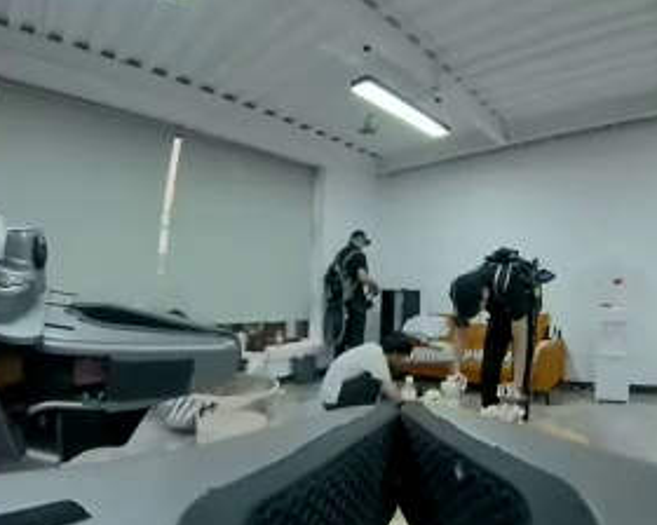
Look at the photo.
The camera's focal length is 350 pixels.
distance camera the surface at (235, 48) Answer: 255.1 cm
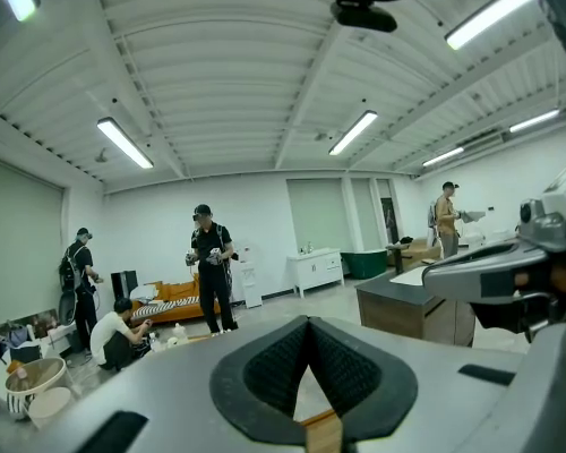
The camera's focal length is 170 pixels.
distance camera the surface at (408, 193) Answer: 463.2 cm
